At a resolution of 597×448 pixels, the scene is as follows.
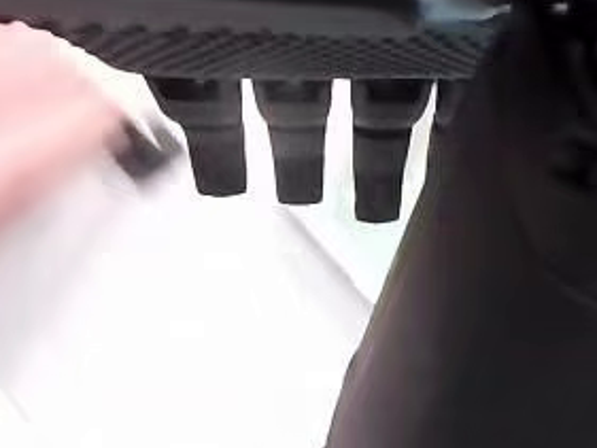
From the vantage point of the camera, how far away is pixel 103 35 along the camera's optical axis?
7.0 centimetres

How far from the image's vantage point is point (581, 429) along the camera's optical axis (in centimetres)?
6.3

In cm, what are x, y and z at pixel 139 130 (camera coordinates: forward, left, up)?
(66.1, 15.6, 9.2)

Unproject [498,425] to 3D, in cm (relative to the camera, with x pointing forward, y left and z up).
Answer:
(6.6, -2.2, -2.2)

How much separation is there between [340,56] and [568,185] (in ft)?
0.10

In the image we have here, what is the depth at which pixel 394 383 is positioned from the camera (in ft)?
0.25

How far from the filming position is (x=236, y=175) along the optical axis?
14.4 cm

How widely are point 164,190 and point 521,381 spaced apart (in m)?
0.62

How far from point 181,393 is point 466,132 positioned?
0.59 metres

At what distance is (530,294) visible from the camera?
0.06 metres

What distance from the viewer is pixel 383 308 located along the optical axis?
3.10 inches

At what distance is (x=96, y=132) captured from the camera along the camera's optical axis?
2.073ft

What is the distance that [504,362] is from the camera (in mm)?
64

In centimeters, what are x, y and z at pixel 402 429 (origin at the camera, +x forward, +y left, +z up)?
(7.6, -1.3, -2.5)

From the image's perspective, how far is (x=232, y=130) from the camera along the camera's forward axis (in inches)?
5.24
